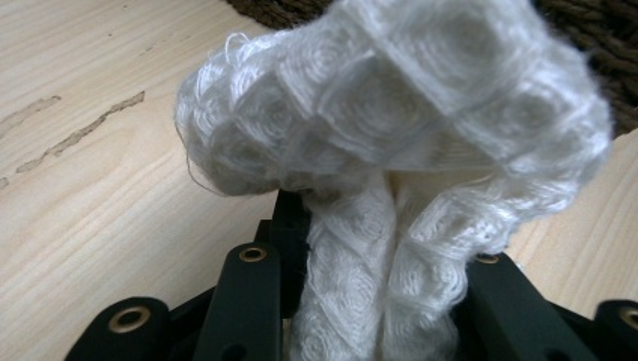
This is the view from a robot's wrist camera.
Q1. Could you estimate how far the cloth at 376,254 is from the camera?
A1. Approximately 0.072 m.

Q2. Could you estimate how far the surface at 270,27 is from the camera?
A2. Approximately 0.185 m.

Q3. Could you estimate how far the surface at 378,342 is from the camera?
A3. Approximately 0.070 m.

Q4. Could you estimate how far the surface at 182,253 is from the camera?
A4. Approximately 0.131 m.

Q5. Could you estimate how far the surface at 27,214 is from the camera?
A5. Approximately 0.129 m.

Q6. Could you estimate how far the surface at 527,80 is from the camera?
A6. Approximately 0.048 m.

